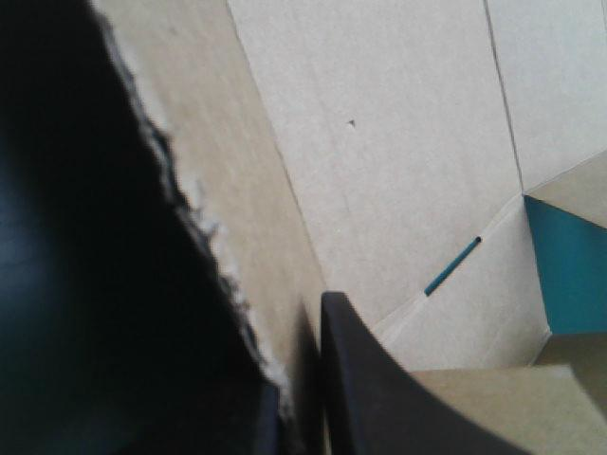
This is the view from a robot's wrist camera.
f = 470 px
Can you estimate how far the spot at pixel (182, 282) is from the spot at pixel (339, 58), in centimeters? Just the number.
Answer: 10.9
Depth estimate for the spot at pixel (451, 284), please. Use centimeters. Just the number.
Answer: 23.7
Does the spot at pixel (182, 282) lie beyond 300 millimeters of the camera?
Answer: no
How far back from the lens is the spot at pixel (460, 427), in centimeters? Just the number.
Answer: 6.3
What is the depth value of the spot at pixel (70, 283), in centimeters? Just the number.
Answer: 11.9
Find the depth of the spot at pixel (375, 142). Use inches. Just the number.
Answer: 8.0
